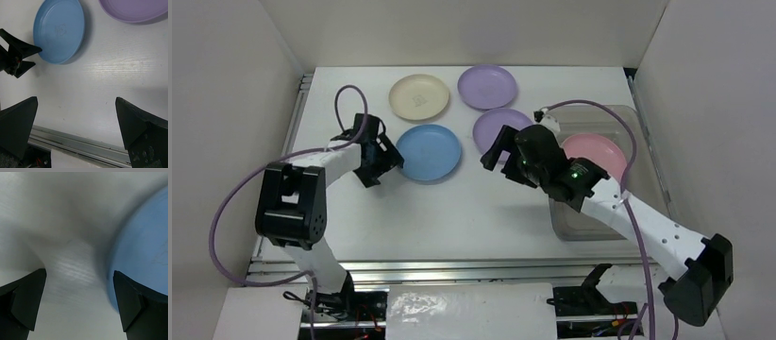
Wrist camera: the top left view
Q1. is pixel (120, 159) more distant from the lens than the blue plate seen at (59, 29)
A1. No

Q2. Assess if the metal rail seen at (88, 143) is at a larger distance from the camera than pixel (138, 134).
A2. Yes

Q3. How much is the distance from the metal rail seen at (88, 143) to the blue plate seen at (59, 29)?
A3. 0.349 m

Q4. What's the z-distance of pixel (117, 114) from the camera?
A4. 0.143 m

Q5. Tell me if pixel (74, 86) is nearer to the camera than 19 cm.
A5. No

